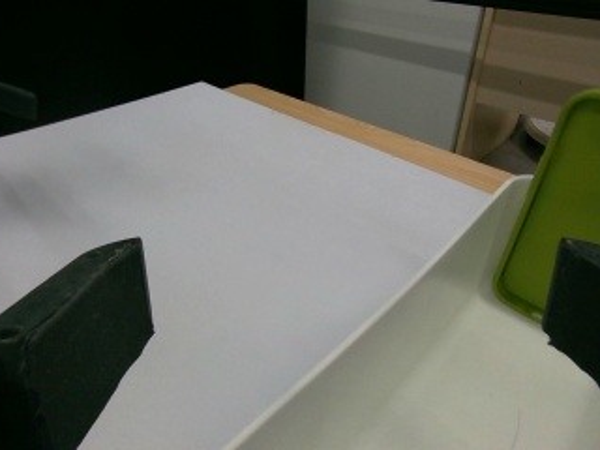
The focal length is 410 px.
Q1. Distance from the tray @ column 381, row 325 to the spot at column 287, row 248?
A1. 7.2 in

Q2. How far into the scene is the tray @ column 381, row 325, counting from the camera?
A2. 6.9 in

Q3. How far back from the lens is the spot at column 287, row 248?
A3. 13.8 in

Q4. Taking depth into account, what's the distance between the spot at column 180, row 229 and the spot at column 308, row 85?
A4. 62.4 in

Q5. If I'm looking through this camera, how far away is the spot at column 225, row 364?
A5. 10.2 in

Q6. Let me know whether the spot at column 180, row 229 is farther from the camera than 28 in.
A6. No

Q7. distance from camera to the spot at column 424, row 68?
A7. 56.8 in

